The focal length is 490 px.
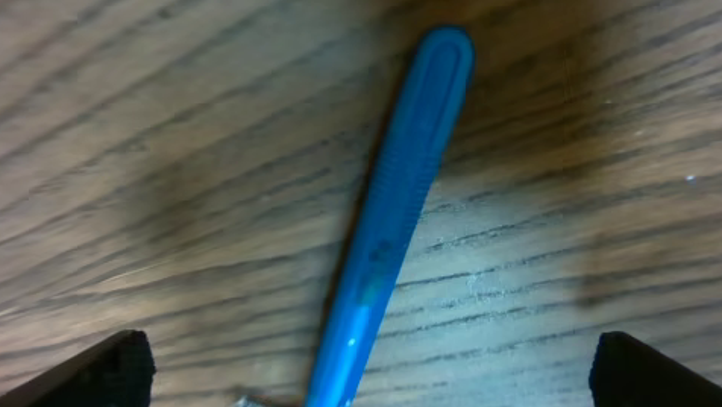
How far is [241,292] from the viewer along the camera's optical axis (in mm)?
117

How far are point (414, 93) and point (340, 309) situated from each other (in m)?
0.05

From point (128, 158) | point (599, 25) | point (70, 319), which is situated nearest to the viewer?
point (599, 25)

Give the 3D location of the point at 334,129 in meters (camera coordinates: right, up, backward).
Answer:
(-0.005, 0.015, -0.097)

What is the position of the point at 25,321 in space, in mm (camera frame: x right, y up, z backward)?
(-88, -31, -130)

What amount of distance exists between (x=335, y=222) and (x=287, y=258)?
15 mm

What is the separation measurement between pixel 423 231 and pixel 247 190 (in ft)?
0.13

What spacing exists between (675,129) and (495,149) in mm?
33

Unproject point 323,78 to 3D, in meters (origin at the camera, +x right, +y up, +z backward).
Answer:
(-0.007, 0.024, -0.093)

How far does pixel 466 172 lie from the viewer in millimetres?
98

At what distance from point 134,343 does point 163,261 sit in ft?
0.09

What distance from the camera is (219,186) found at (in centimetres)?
10.6

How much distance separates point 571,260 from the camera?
4.06 inches

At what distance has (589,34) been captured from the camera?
0.275ft

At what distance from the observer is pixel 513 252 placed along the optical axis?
10.4cm

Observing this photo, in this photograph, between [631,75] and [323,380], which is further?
[323,380]

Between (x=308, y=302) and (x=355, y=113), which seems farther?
(x=308, y=302)

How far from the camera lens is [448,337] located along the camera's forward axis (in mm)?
116

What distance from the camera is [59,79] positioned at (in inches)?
3.93

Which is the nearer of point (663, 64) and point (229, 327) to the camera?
point (663, 64)

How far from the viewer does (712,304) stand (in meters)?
0.10

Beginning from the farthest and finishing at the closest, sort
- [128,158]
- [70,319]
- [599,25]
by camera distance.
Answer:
[70,319]
[128,158]
[599,25]

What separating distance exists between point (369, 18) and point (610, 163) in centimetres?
5.3
